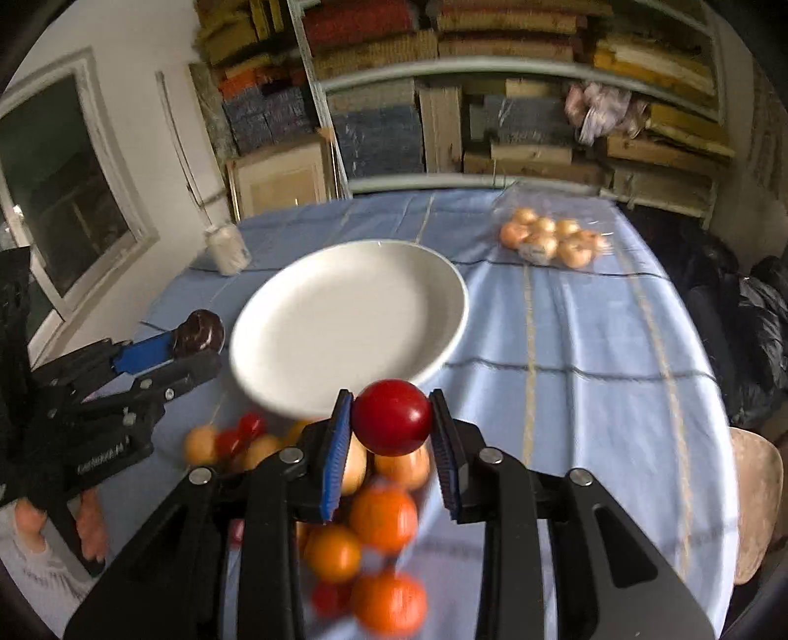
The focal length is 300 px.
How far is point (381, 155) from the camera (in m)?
1.222
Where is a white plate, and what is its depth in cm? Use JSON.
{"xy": [354, 314], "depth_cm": 34.6}
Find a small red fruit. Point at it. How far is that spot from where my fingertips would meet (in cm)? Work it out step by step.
Where the fingertips would meet: pixel (391, 407), depth ~ 12.9 cm
Small red fruit: pixel (392, 414), depth ~ 11.0 cm
Ahead = object depth - fingertip depth = 11.0 - 12.9 = -1.9 cm
Right of the fingertips ~ 0.0 cm
Down from the fingertips ~ -0.3 cm
Distance = sqrt(ahead**2 + right**2 + down**2) = sqrt((-1.9)**2 + 0.0**2 + (-0.3)**2) = 1.9 cm
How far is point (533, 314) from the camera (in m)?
0.300
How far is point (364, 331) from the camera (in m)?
0.325
